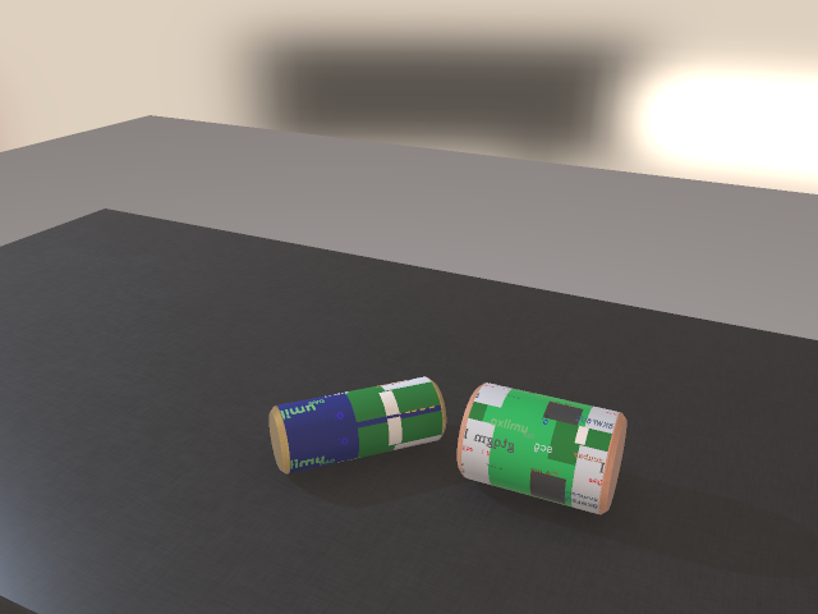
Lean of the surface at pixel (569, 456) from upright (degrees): 32°
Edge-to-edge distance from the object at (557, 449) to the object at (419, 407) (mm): 27 mm
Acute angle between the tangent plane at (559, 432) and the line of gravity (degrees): 54°
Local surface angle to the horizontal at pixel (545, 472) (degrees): 83°
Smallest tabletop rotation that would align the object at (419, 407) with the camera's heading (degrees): 68°
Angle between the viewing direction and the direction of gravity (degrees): 65°
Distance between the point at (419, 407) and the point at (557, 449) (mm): 122 mm
